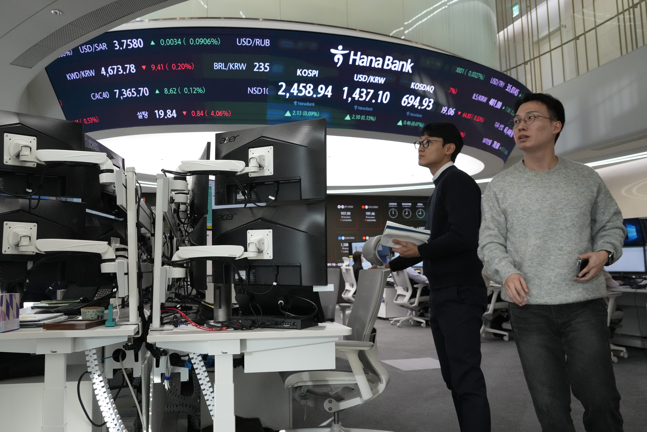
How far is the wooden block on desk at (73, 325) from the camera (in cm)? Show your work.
Endpoints: (42, 325), (104, 324)
Physical size ≈ 21.1 cm
Apparent size = √((104 - 42)² + (325 - 324)²) = 62 px
Focal length ≈ 480 px
Distance from the camera = focal length · physical size / apparent size = 480 · 21.1 / 62 = 163.4 cm
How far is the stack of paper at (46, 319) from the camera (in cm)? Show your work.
Endpoints: (19, 320), (68, 318)
Physical size ≈ 19.5 cm
Apparent size = √((68 - 19)² + (320 - 318)²) = 49 px
Distance from the camera = focal length · physical size / apparent size = 480 · 19.5 / 49 = 191.0 cm
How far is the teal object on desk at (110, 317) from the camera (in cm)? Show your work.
Endpoints: (112, 304), (108, 327)
Physical size ≈ 8.2 cm
Apparent size = √((112 - 108)² + (327 - 304)²) = 23 px
Distance from the camera = focal length · physical size / apparent size = 480 · 8.2 / 23 = 171.1 cm
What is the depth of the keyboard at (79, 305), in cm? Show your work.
Endpoints: (52, 311), (116, 292)
Physical size ≈ 30.0 cm
Apparent size = √((116 - 52)² + (311 - 292)²) = 67 px
Distance from the camera = focal length · physical size / apparent size = 480 · 30.0 / 67 = 214.9 cm
